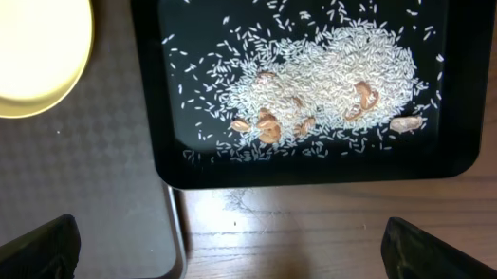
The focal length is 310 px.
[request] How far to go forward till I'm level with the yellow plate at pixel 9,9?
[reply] ~238 mm
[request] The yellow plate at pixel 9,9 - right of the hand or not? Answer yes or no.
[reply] No
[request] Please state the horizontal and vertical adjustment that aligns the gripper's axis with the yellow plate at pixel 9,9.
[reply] 209 mm left / 55 mm up
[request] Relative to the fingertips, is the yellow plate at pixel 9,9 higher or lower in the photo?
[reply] Higher
